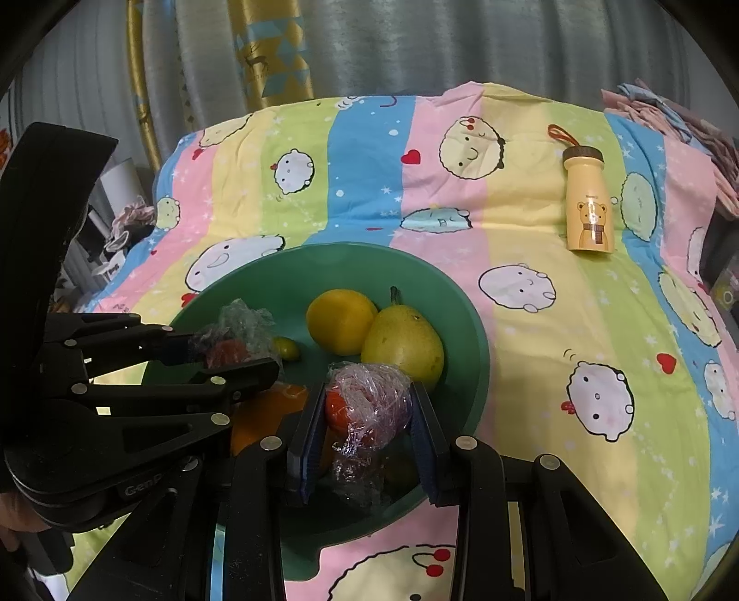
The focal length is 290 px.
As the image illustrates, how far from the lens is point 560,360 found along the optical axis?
189mm

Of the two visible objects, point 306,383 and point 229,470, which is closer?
point 229,470

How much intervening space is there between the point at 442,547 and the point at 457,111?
1.518 ft

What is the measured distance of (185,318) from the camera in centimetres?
18.1

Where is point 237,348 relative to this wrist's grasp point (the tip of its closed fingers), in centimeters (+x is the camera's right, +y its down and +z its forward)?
(-7.2, -1.9, 1.4)

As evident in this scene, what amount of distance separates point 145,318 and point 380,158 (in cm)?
41.0

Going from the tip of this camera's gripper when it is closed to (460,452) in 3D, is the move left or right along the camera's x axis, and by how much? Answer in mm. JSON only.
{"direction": "right", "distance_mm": 26}

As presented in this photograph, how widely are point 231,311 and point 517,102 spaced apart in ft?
1.46

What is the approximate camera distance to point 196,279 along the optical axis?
0.36 m

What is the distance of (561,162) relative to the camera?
288 mm

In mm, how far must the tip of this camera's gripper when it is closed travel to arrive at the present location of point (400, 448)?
46

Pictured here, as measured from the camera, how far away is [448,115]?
0.32m

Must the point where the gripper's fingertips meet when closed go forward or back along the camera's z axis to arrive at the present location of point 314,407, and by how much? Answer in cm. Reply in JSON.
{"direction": "back", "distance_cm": 3.4}

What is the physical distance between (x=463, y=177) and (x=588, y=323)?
24.5 centimetres

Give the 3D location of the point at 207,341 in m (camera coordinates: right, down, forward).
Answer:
(-0.088, 0.014, 0.139)

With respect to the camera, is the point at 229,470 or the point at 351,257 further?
the point at 351,257

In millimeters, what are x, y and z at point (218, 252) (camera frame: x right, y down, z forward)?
(-243, -104, 412)

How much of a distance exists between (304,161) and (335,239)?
0.15 meters

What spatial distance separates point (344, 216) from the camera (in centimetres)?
43.2

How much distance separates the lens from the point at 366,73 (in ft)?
1.91

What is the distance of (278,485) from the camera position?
65mm

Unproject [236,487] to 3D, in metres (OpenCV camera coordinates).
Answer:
(-0.033, 0.043, 0.057)

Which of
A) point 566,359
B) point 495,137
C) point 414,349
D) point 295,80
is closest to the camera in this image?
point 414,349

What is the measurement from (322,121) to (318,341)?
369 mm

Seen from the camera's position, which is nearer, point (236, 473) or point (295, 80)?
point (236, 473)

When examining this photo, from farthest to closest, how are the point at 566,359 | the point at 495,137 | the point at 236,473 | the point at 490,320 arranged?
the point at 495,137 > the point at 490,320 > the point at 566,359 > the point at 236,473

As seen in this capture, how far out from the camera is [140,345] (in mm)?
114
